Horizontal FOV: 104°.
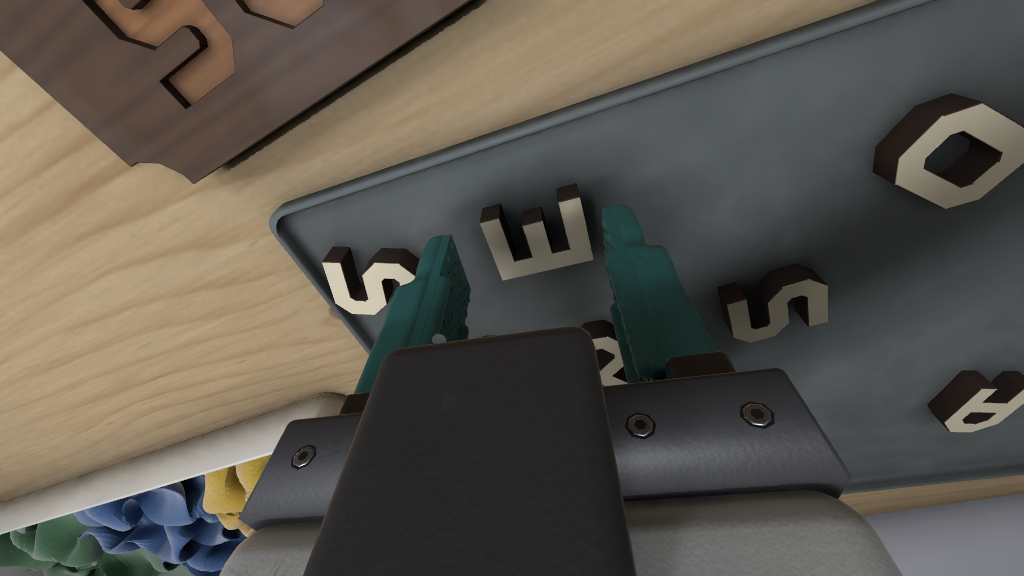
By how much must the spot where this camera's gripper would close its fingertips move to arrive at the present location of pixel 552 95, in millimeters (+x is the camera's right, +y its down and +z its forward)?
(10, -68, 15)

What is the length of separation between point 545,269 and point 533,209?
0.031 m

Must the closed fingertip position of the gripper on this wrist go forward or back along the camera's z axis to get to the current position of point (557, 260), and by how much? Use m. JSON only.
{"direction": "forward", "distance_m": 0.044}

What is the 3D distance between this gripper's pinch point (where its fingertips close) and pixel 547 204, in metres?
0.051

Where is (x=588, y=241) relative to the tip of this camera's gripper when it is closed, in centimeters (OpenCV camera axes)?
(2.9, -0.8, 3.7)

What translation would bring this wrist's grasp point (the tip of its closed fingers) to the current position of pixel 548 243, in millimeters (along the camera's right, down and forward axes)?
(10, -7, 38)

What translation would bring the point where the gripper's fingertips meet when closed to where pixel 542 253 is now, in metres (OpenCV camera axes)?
(0.008, -0.003, 0.042)

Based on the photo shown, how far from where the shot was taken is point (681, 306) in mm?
97

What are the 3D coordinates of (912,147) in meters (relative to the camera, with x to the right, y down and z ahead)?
(0.162, -0.057, 0.163)

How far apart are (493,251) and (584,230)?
45mm

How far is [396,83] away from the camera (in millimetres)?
171

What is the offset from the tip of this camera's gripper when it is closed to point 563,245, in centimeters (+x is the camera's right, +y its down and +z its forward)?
(1.8, -0.7, 4.3)

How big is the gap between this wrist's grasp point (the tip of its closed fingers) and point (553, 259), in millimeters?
46

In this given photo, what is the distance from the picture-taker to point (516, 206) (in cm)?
20.0

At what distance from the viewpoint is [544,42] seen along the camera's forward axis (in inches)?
6.31

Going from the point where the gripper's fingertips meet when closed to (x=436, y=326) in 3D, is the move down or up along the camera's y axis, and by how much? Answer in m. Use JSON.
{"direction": "down", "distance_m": 0.025}

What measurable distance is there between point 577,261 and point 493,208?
0.049 metres

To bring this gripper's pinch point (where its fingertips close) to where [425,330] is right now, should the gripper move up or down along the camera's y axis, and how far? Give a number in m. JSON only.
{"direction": "down", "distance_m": 0.026}

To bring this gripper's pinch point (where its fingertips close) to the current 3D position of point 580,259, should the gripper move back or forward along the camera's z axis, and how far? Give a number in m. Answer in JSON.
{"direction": "forward", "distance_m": 0.043}

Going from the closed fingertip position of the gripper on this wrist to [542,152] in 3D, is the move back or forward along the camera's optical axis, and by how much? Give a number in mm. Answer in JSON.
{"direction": "forward", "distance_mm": 26}
